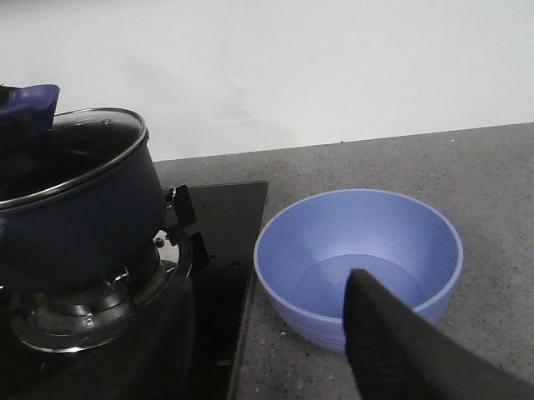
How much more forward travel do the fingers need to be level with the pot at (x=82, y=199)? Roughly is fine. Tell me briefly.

Roughly 7 inches.

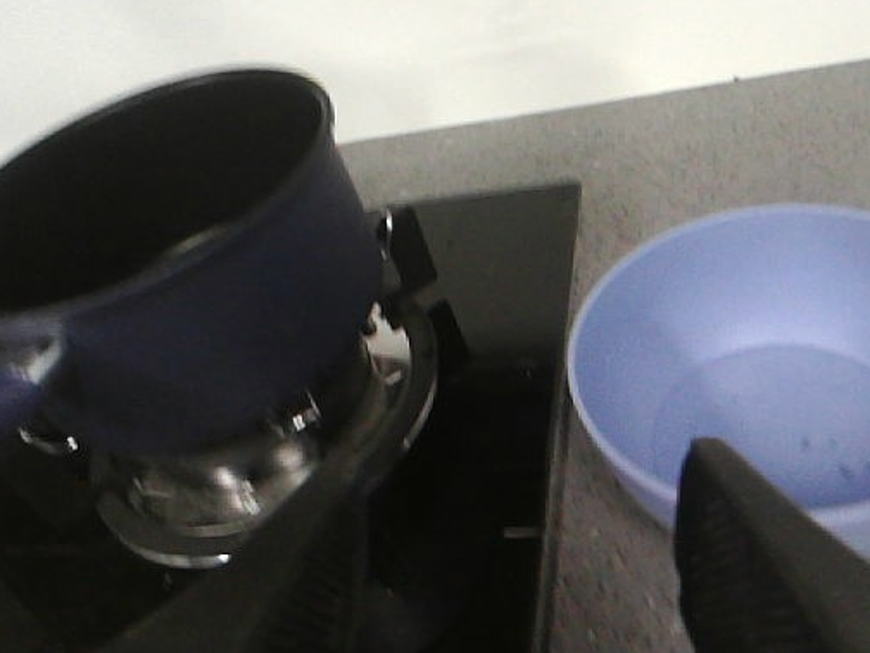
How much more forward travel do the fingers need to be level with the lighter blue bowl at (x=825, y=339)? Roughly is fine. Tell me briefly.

Roughly 9 inches.

